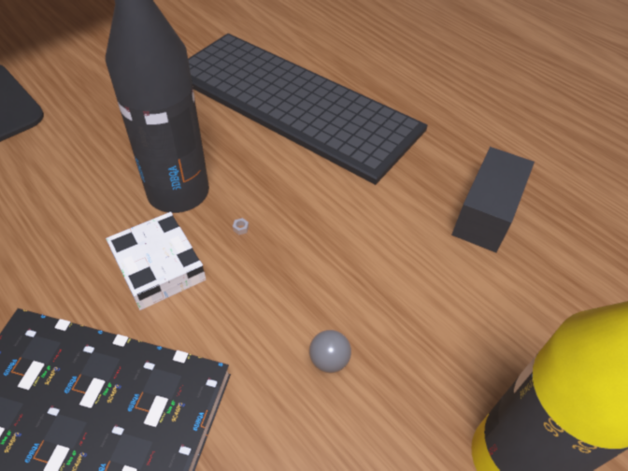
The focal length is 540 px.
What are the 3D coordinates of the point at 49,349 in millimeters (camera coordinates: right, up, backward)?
(-244, -106, -489)

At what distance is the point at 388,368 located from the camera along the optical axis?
51.5 centimetres

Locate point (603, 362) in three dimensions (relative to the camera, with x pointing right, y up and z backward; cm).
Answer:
(15.8, -6.9, -29.7)

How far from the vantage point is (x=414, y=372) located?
1.687ft

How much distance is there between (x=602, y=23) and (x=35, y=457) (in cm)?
102.4

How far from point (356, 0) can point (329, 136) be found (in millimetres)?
385

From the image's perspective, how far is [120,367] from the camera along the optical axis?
0.481 metres

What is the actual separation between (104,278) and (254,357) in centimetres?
18.8

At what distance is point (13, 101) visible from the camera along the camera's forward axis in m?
0.726

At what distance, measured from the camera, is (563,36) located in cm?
89.4

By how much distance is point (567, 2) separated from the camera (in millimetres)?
965

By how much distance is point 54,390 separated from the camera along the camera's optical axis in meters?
0.466

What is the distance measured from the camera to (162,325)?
53.4 cm

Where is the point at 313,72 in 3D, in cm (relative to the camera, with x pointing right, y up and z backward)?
(-0.1, 23.9, -78.5)

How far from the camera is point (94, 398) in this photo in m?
0.463

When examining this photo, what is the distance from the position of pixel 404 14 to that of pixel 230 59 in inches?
12.92
